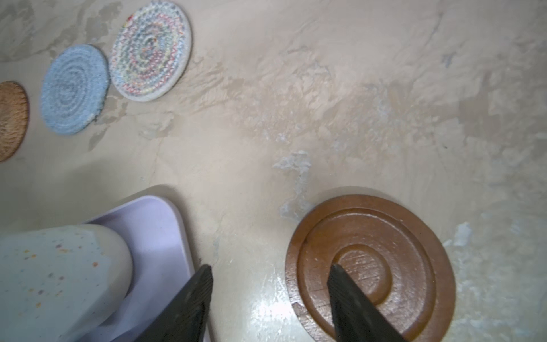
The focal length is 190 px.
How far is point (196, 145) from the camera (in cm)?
19.0
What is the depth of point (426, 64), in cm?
14.7
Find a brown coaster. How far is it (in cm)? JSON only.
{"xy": [359, 232], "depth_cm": 14.2}
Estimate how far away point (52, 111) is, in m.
0.238
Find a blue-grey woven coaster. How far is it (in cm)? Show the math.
Pixel: (77, 81)
Opposite edges: (62, 134), (86, 44)
Apparent size = sqrt((86 - 62)^2 + (134 - 44)^2) = 93 px
Actual size ≈ 10.6 cm
Distance from the camera = focal length * actual size / apparent size = 190 * 10.6 / 93 = 21.7 cm
